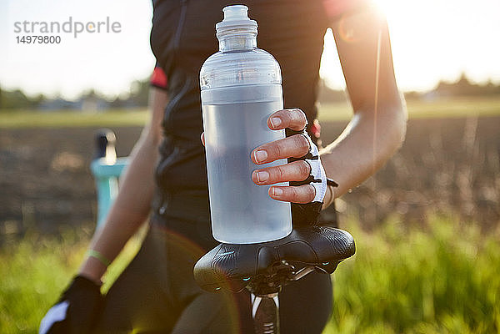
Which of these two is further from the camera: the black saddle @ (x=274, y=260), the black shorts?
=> The black shorts
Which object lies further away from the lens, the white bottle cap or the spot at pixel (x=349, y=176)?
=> The spot at pixel (x=349, y=176)
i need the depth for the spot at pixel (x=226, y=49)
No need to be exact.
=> 0.80m
